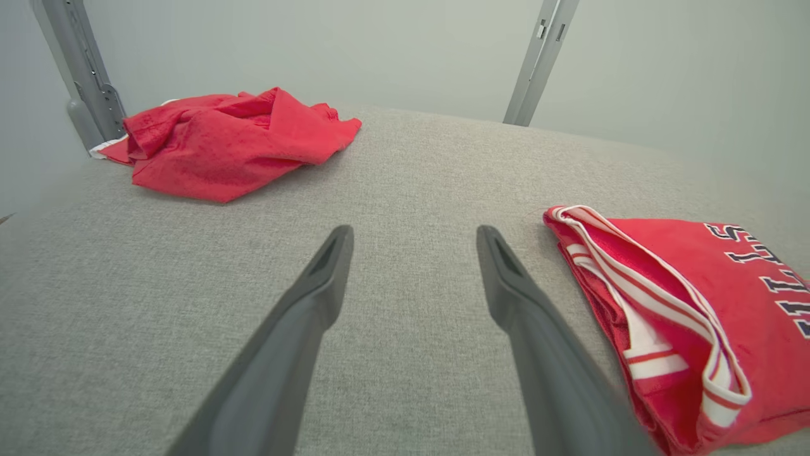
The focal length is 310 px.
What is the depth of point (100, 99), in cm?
69.0
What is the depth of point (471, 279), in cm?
22.1
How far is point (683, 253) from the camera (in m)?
0.24
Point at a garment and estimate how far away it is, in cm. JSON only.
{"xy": [206, 146], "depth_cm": 22.0}
